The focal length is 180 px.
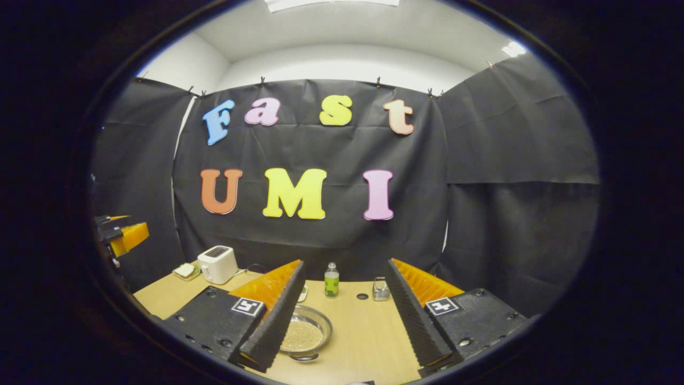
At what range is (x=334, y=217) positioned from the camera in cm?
93.2

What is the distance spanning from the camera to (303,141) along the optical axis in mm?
925

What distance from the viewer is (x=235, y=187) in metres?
0.816

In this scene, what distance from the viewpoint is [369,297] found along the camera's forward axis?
0.659 m

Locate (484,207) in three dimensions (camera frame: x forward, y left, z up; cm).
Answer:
(63.8, -69.7, -5.7)

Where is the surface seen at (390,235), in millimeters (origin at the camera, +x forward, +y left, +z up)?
(934, -266, -246)

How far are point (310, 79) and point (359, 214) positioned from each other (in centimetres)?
103.9

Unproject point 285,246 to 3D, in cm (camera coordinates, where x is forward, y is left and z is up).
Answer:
(89.8, 32.7, -31.6)

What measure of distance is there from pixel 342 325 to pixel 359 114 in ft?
3.950

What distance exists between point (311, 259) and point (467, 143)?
45.57 inches

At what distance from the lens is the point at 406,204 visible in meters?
0.931

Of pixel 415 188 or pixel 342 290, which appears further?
pixel 415 188

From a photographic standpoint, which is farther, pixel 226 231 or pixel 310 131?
pixel 310 131

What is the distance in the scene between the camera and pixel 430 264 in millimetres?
916

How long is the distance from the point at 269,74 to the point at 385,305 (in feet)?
5.500

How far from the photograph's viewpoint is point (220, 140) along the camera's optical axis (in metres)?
0.738

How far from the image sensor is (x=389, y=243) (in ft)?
3.063

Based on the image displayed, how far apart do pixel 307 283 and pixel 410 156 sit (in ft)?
3.145

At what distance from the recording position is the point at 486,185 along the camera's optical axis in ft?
2.076

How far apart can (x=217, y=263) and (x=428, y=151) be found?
4.385ft
